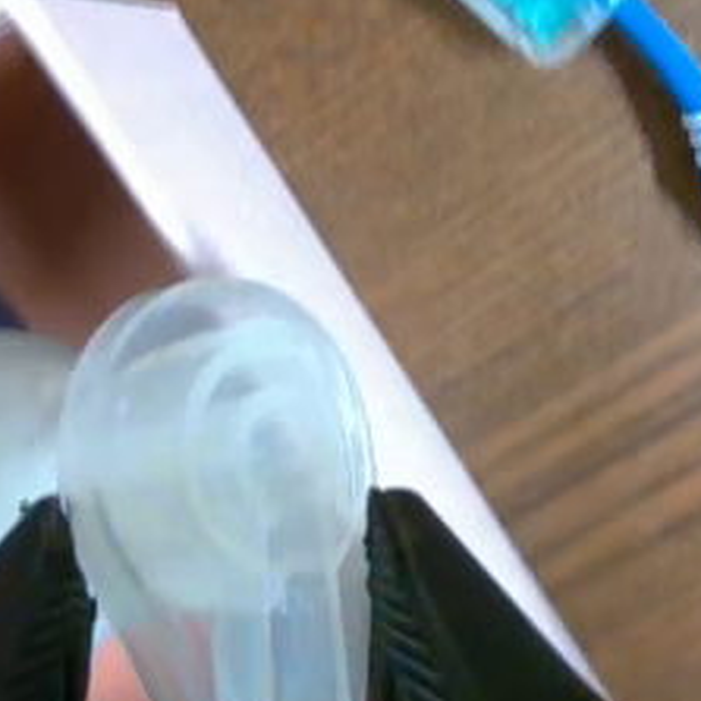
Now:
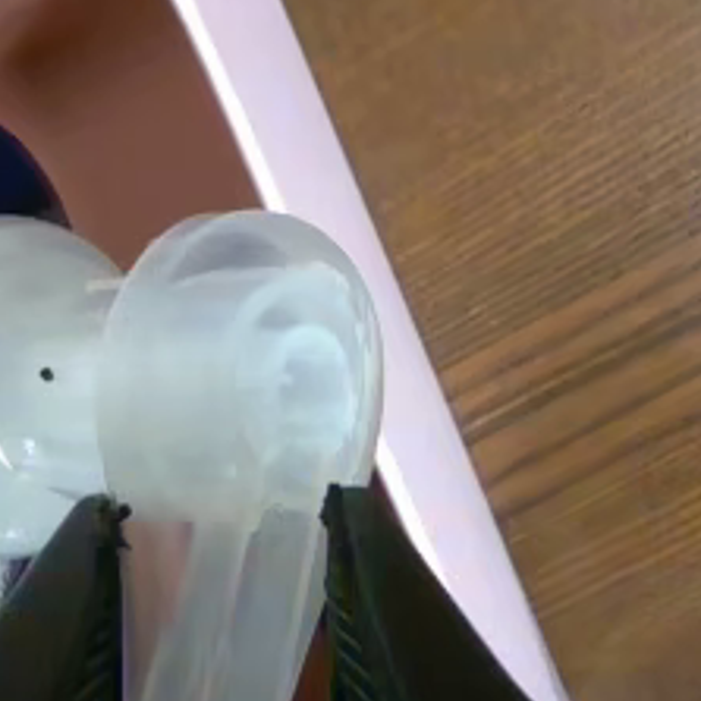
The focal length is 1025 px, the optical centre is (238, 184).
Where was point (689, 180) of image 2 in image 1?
[602, 303]
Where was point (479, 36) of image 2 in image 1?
[370, 159]
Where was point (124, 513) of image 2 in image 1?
on the gripper
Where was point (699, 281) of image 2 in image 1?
[620, 409]
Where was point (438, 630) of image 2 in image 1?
on the gripper
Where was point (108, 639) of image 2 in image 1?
on the gripper
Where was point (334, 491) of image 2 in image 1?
on the gripper
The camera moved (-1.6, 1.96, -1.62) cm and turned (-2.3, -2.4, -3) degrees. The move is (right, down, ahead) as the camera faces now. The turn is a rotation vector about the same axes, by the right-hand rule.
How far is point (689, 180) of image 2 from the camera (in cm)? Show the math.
Same point in image 1: (602, 303)
Lens distortion: small
Without the rotation = (602, 303) rotated by (2.3, 2.4, 3) degrees = (644, 283)
Shift in y = 283 − 180 = 103 px
Pixels from centre = 283 − 184 = 99 px
Depth = (focal length × move down − pixels from centre × move ahead) ÷ shift = (1025 × 1.96 − 99 × (-1.62)) ÷ 103 = (2009 − (-160.38)) ÷ 103 = 2169.38 ÷ 103 = 21.1 cm
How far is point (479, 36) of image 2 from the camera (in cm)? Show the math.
Same point in image 1: (370, 159)
Lens distortion: small
Without the rotation = (370, 159) rotated by (2.3, 2.4, 3) degrees = (416, 126)
Shift in y = 126 − 36 = 90 px
Pixels from centre = 126 − 184 = -58 px
Depth = (focal length × move down − pixels from centre × move ahead) ÷ shift = (1025 × 1.96 − (-58) × (-1.62)) ÷ 90 = (2009 − 93.96) ÷ 90 = 1915.04 ÷ 90 = 21.3 cm
